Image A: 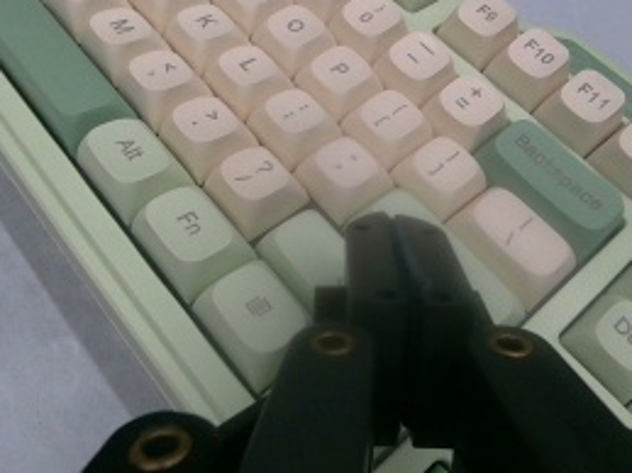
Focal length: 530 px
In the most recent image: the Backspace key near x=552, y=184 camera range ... 12.3 centimetres
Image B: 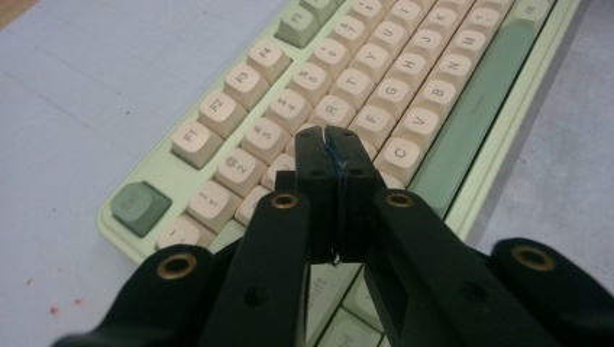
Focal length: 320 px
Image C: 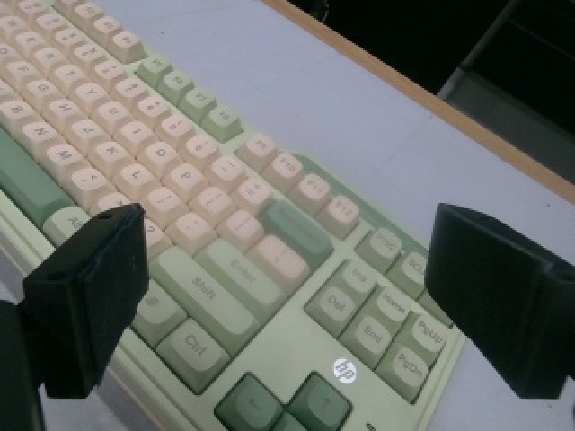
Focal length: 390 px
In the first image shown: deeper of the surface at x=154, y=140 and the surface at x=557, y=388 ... the surface at x=154, y=140
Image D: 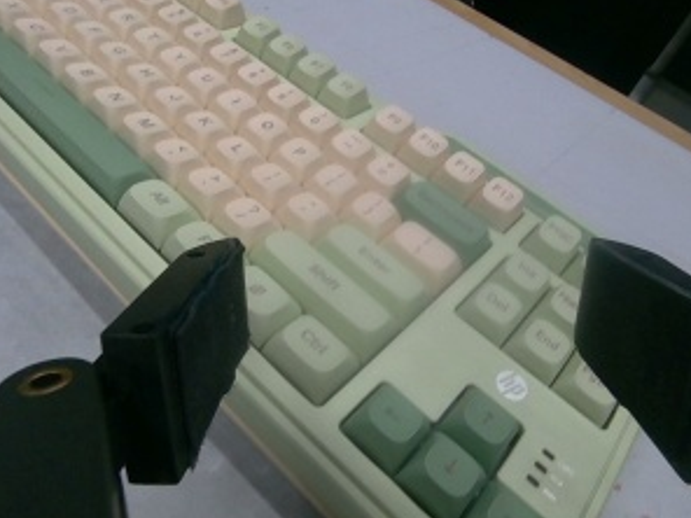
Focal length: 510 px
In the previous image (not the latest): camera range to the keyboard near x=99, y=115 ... 19.7 centimetres
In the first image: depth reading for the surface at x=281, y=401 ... 6.3 centimetres
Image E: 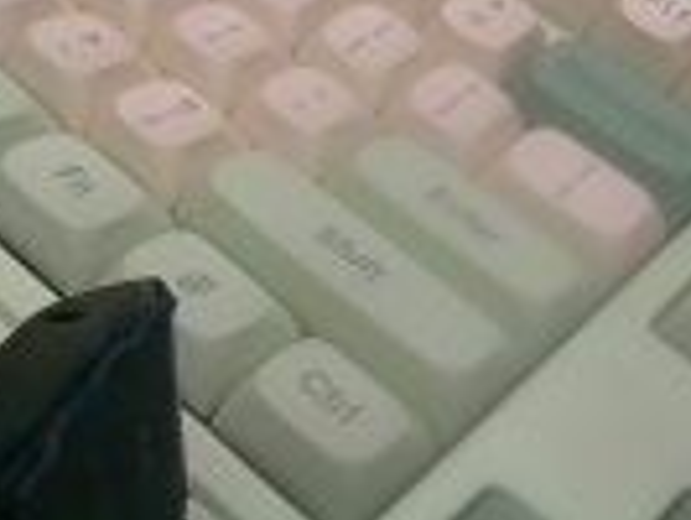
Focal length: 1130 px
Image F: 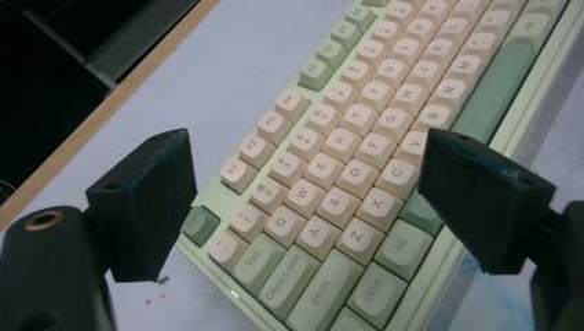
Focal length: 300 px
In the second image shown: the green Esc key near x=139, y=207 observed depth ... 13.0 centimetres
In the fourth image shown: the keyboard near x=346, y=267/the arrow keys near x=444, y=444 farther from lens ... the keyboard
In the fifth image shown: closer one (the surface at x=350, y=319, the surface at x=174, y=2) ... the surface at x=350, y=319
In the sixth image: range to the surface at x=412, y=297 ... 12.6 centimetres
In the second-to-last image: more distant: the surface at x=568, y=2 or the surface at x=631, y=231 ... the surface at x=568, y=2
